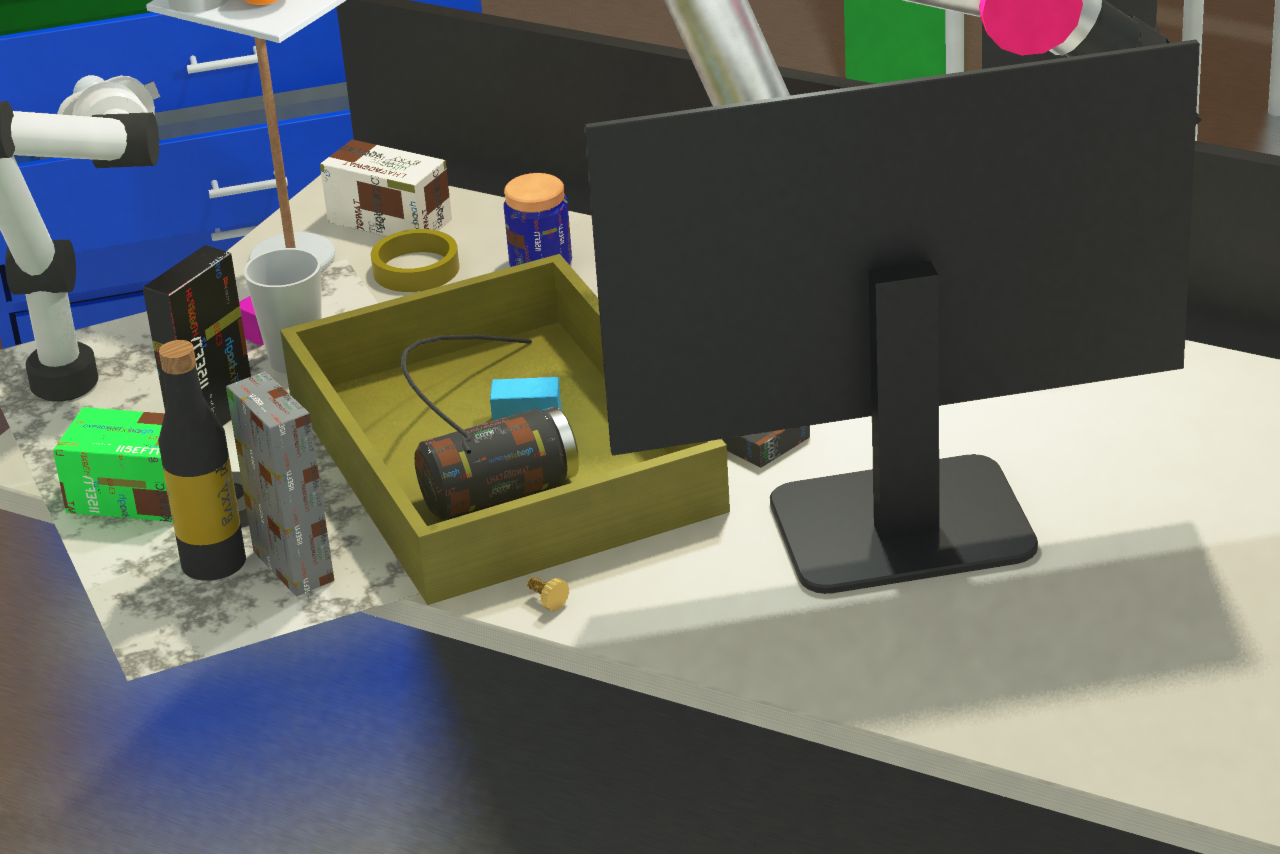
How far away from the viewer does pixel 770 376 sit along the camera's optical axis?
8.301 feet

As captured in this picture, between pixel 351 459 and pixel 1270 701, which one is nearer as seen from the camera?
pixel 1270 701

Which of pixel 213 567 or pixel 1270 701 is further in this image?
pixel 213 567

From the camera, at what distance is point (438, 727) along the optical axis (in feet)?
11.296

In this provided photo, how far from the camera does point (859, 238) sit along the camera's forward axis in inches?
97.27

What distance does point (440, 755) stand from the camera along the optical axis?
3399mm

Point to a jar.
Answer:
(496, 461)

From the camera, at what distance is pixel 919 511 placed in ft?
8.546

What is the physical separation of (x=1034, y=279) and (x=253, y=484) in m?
0.720

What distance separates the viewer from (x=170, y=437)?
2569 millimetres

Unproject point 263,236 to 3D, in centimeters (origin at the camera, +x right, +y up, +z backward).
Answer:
(-41.3, 20.9, -317.7)

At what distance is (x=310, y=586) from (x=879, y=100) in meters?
0.683

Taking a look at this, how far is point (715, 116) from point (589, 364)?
1.874 ft

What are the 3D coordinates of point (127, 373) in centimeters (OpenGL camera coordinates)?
(-52.3, 5.5, -295.4)

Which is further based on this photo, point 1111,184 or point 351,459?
point 351,459

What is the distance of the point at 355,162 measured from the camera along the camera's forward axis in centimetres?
315.1

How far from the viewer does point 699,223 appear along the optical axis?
243.4 cm

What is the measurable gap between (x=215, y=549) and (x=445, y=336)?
355 millimetres
